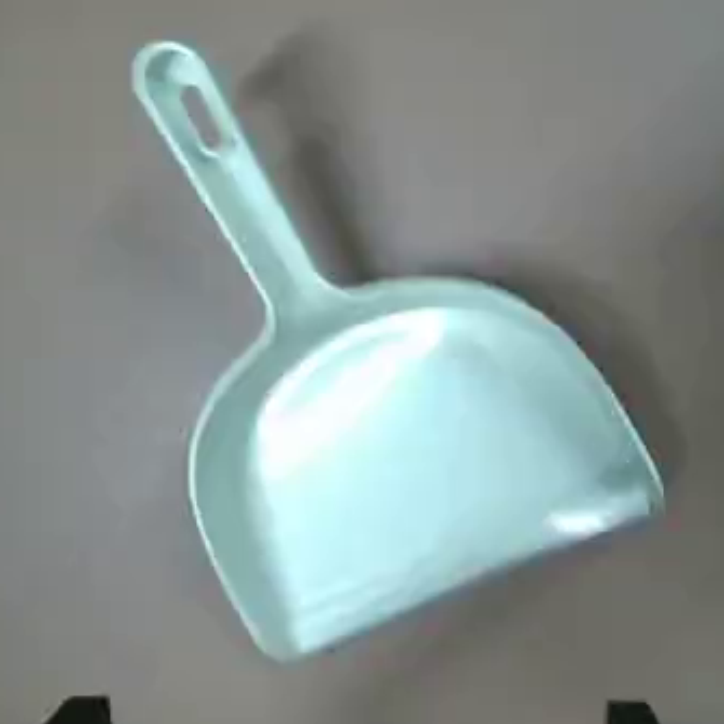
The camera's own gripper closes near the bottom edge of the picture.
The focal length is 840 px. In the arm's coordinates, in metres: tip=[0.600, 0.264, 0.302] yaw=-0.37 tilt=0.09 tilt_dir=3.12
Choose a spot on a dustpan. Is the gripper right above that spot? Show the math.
Dustpan: at (405, 450)
Where the gripper would land: (449, 445)
Error right in the picture: about -0.024 m
Error up in the picture: about -0.003 m
Picture right, in the arm's axes = (cos(yaw), sin(yaw)) = (cos(-0.37), sin(-0.37)) = (0.932, -0.362)
Picture up, in the arm's axes = (-sin(yaw), cos(yaw)) = (0.362, 0.932)
Move = error right * picture right + error up * picture up = -0.024 * (0.932, -0.362) + (-0.003) * (0.362, 0.932) = (-0.023, 0.006) m
Goal = tip + move = (0.600, 0.264) + (-0.023, 0.006) = (0.577, 0.270) m
Distance to move = sqrt((-0.023)^2 + 0.006^2) = 0.024 m
Lined up (within 0.02 m)? 0.024 >= 0.02, so no
